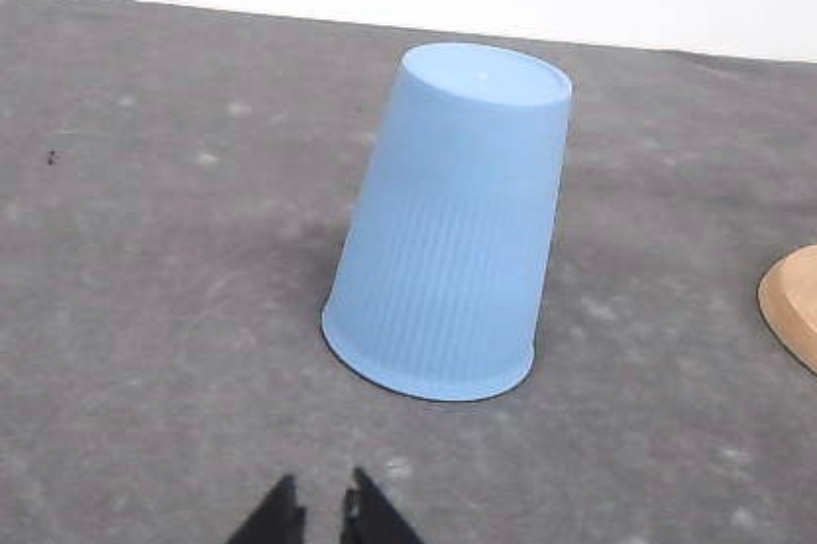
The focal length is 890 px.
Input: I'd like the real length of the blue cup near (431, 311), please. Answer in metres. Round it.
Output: 0.13 metres.
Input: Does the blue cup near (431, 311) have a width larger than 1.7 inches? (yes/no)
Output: Yes.
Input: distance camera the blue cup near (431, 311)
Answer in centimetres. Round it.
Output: 31 centimetres.
